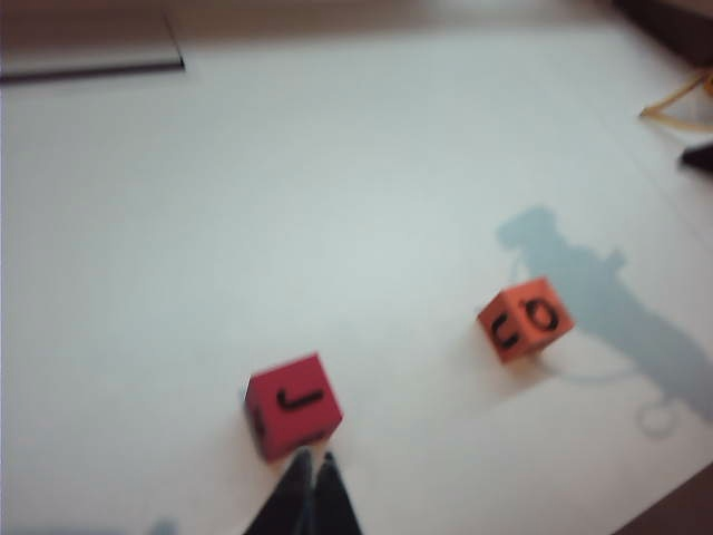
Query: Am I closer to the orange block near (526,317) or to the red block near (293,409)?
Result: The red block.
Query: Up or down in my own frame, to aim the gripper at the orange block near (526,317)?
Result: Down.
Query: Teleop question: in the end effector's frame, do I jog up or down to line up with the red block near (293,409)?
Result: Down.
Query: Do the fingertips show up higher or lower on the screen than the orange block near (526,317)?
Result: Lower.
